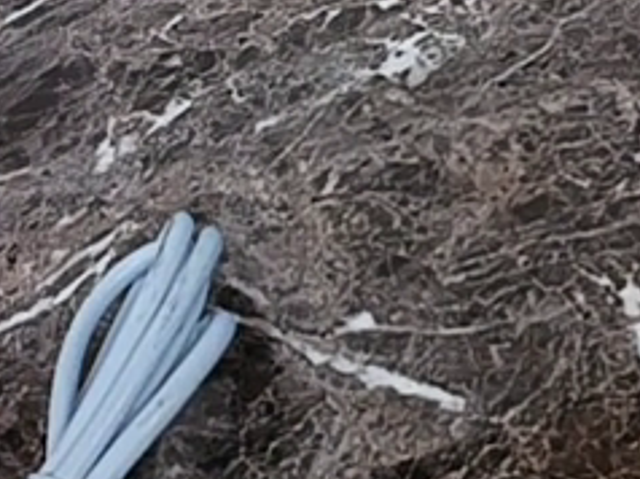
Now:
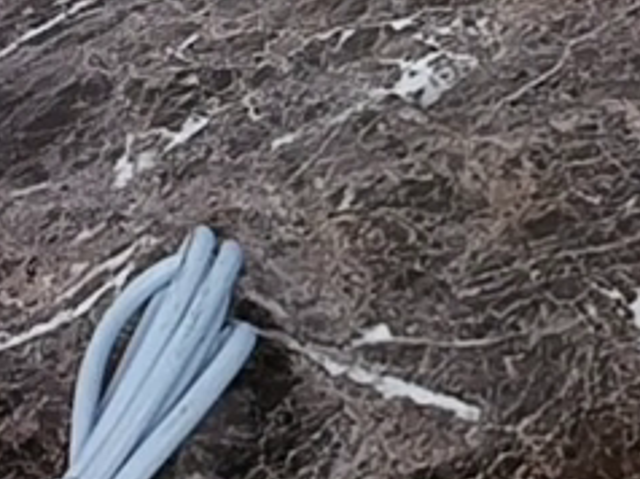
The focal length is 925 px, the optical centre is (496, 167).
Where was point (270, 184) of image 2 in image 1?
[253, 168]
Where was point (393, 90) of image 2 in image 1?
[379, 70]
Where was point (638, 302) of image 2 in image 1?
[628, 289]
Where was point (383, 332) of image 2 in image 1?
[366, 320]
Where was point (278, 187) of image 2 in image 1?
[261, 170]
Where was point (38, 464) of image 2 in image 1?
[18, 455]
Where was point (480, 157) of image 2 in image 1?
[466, 139]
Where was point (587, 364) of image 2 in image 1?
[575, 353]
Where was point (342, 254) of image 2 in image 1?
[326, 239]
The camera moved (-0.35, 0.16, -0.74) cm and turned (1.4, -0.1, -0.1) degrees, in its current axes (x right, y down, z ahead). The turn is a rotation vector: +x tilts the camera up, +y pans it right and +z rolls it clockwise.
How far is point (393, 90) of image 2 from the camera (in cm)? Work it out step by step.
Same point in image 1: (379, 70)
Lens distortion: small
Without the rotation = (379, 70) rotated by (-1.4, 0.1, 0.1) degrees = (381, 93)
Disparity in x = 381 − 393 = -12 px
Pixels from centre = 381 − 496 = -115 px
Depth = (focal length × move right − pixels from centre × move ahead) ÷ disparity = (925 × (-0.35) − (-115) × (-0.74)) ÷ (-12) = (-323.75 − 85.1) ÷ (-12) = -408.85 ÷ (-12) = 34.1 cm
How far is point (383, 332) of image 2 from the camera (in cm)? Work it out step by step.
Same point in image 1: (366, 320)
Lens distortion: small
Without the rotation = (366, 320) rotated by (-1.4, 0.1, 0.1) degrees = (367, 343)
Disparity in x = 367 − 383 = -16 px
Pixels from centre = 367 − 496 = -129 px
Depth = (focal length × move right − pixels from centre × move ahead) ÷ disparity = (925 × (-0.35) − (-129) × (-0.74)) ÷ (-16) = (-323.75 − 95.46) ÷ (-16) = -419.21 ÷ (-16) = 26.2 cm
